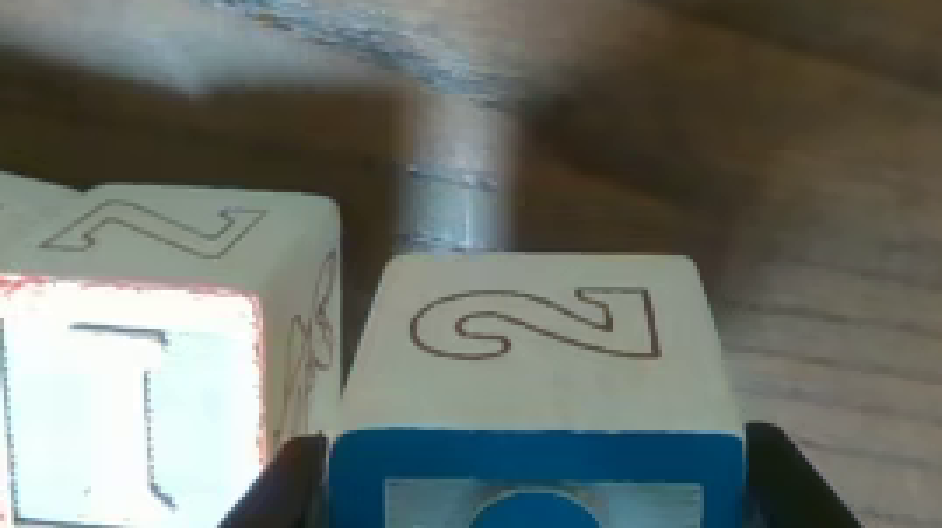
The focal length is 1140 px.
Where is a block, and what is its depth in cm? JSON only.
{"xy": [537, 452], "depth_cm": 7.9}
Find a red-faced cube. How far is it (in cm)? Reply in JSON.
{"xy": [148, 319], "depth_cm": 10.3}
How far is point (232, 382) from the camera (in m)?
0.104
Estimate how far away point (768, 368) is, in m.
0.131
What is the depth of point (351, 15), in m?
0.127
